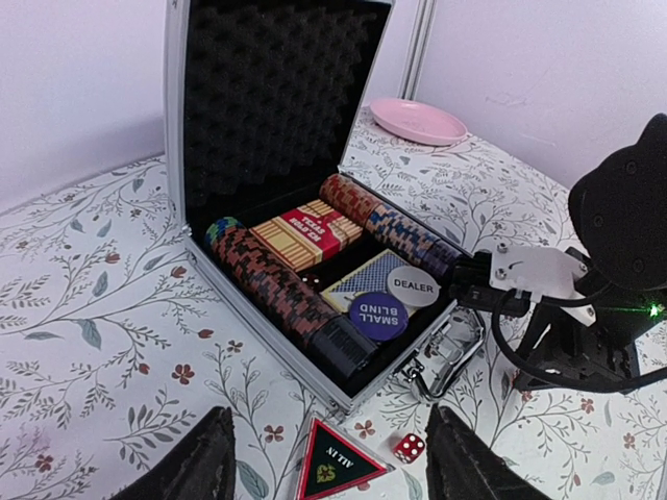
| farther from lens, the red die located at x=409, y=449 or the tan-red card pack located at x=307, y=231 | the tan-red card pack |
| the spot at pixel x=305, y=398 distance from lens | 23 centimeters |
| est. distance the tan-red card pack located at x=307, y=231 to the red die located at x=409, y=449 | 21 centimeters |
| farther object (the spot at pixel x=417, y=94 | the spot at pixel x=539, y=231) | the spot at pixel x=417, y=94 |
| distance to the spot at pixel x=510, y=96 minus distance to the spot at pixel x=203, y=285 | 37 centimeters |
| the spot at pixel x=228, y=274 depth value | 28 centimeters |
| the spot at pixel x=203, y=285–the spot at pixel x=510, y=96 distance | 73 centimeters |
